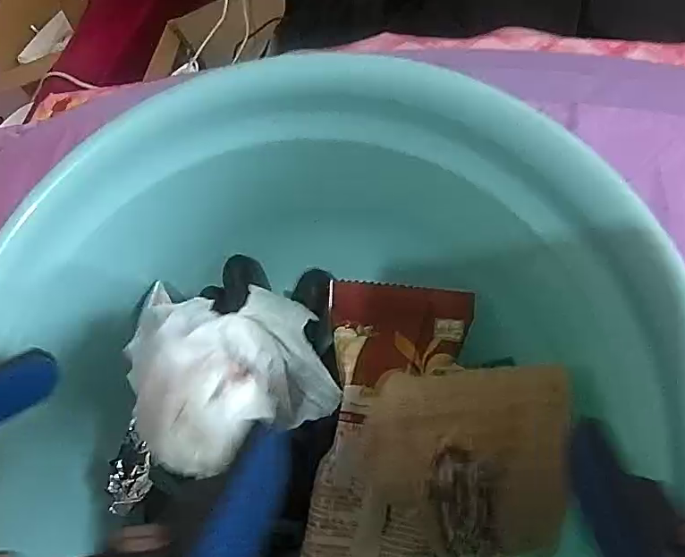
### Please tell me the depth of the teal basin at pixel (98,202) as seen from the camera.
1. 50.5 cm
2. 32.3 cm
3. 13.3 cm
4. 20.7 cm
4.

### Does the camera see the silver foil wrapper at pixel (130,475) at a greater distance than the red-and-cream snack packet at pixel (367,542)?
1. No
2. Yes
2.

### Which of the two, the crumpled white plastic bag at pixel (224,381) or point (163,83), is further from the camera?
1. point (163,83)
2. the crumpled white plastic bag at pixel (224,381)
1.

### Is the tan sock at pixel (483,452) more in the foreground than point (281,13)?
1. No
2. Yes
2.

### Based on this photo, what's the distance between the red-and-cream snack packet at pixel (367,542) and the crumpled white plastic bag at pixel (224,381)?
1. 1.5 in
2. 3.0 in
2.

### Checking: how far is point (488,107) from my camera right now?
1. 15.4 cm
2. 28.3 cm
1.

